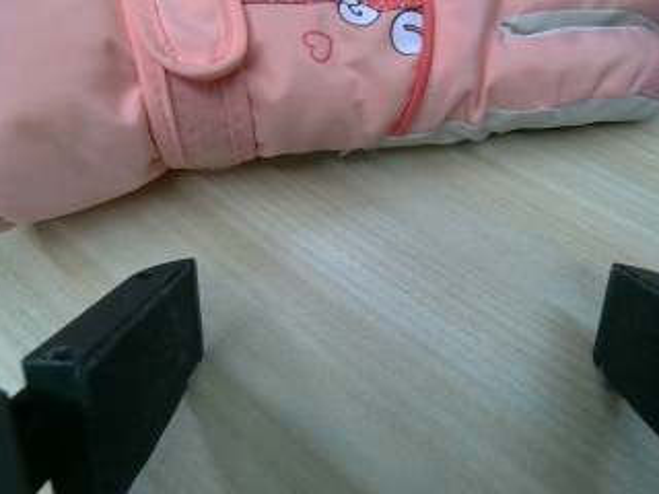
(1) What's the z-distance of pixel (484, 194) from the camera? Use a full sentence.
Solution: The estimated depth of pixel (484, 194) from the camera is 121 mm.
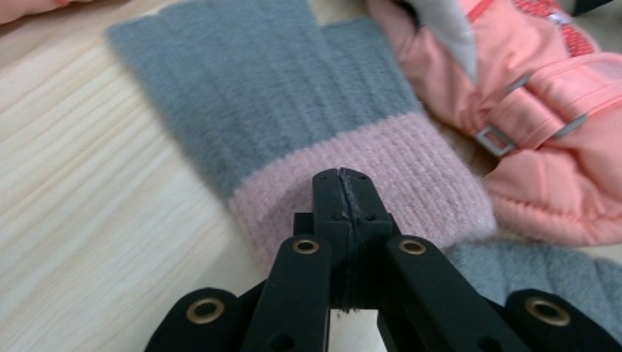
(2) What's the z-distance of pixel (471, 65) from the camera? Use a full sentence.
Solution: The estimated depth of pixel (471, 65) from the camera is 127 mm.
